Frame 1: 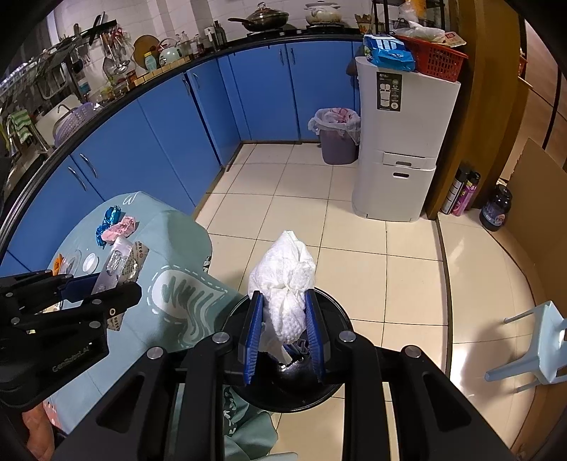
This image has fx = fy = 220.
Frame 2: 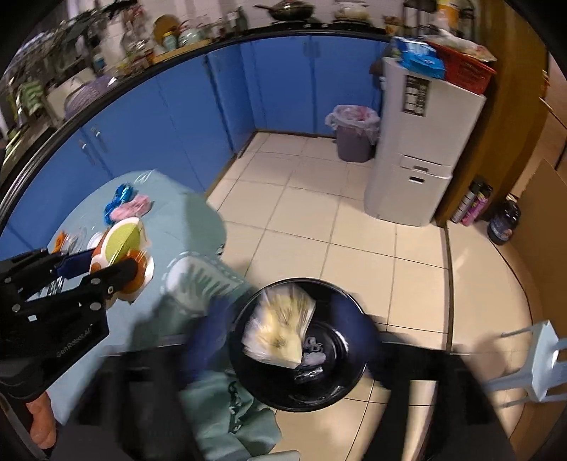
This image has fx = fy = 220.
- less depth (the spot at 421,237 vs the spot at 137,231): spot at 137,231
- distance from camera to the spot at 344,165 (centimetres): 121
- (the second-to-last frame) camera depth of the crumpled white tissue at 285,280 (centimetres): 12
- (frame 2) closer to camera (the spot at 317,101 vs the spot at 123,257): spot at 123,257
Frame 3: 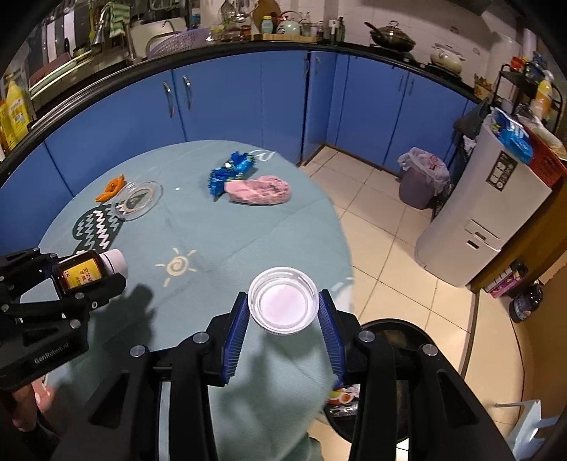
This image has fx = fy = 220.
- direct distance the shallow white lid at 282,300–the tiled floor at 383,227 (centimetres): 106
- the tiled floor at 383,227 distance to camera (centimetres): 104
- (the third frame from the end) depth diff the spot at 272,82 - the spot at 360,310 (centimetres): 33
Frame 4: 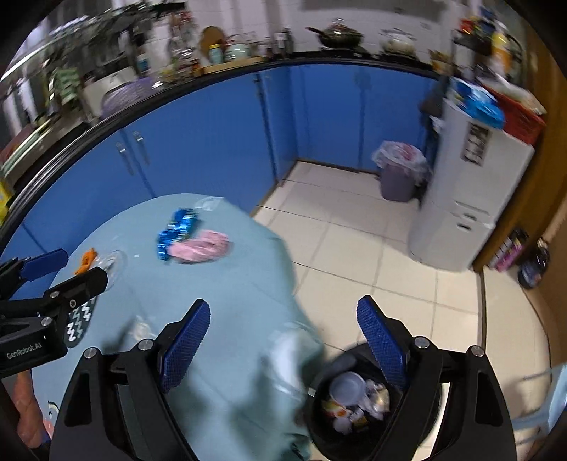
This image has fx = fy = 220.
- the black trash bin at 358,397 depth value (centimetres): 38
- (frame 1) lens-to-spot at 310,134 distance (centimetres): 135
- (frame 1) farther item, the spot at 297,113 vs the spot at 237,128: spot at 237,128
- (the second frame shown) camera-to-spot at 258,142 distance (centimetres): 145
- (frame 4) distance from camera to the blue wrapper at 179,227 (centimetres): 28
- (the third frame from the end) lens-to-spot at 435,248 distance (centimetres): 84
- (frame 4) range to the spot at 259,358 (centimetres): 17
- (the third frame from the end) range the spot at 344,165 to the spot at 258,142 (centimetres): 64
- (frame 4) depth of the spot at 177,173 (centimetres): 66
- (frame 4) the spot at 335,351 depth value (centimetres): 68
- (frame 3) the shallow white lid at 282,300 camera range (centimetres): 12
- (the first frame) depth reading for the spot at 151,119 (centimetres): 71
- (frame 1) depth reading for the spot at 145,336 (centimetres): 20
